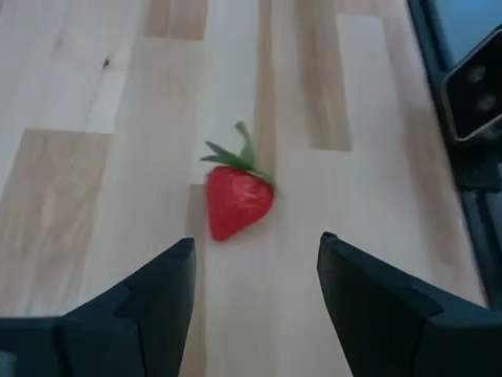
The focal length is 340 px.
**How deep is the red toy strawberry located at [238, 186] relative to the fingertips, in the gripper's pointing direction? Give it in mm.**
Roughly 39 millimeters

